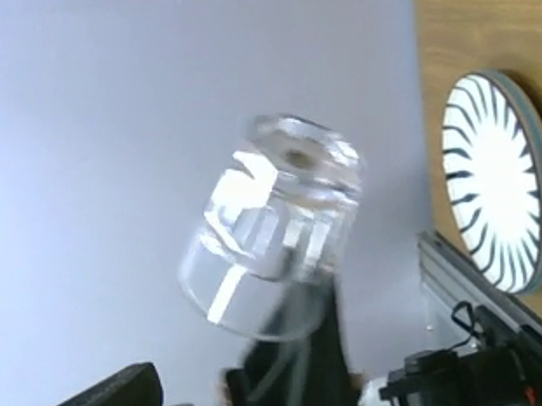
Which is closer: the surface at (447,39), the surface at (330,281)?
Answer: the surface at (330,281)
In three-dimensional space, how far apart are the surface at (528,377) and the surface at (447,39)?
Answer: approx. 35.7 cm
Find out if the surface at (528,377) is farther than 30 cm from the camera
(Y/N)
Answer: Y
